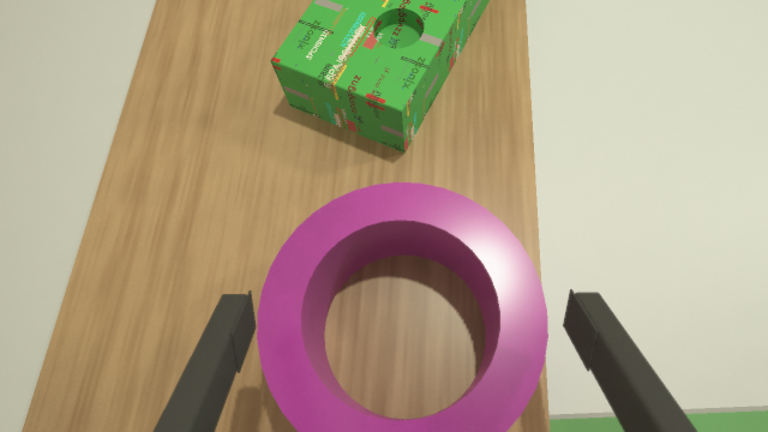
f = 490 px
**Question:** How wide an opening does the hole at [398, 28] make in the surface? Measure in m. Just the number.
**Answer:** 0.026

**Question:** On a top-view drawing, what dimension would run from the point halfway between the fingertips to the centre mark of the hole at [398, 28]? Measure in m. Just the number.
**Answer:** 0.149

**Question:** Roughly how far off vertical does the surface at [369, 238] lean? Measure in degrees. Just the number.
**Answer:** 0

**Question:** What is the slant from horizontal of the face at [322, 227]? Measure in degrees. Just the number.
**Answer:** 0

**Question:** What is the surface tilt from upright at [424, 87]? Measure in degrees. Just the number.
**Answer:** 1

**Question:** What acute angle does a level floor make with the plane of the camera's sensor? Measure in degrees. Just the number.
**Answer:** 22

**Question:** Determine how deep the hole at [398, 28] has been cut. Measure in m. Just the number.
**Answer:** 0.011

